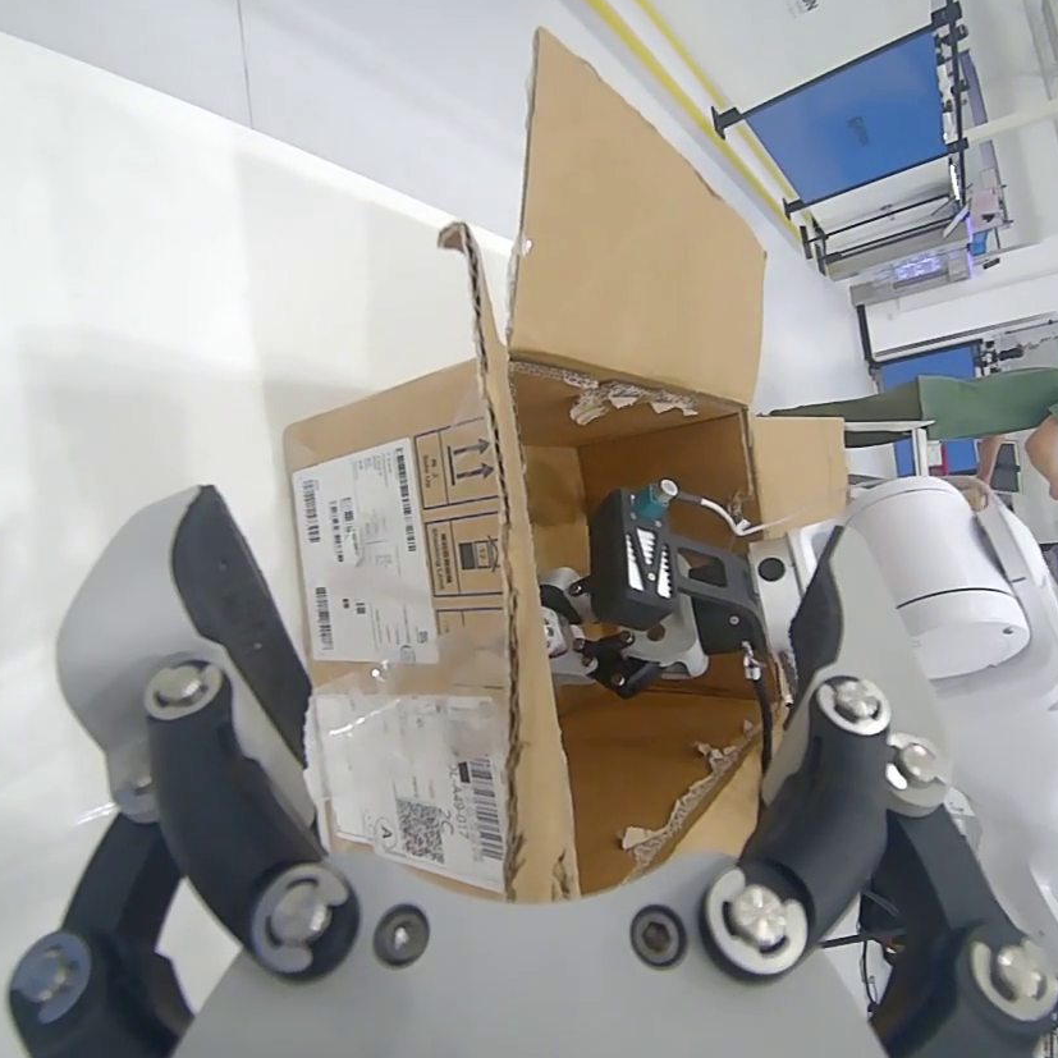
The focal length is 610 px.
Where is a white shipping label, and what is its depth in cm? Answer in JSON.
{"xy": [367, 587], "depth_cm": 29.6}
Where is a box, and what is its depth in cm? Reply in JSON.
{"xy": [435, 493], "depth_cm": 26.2}
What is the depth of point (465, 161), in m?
1.458
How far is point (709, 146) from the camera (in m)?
2.819
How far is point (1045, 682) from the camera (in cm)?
31.3
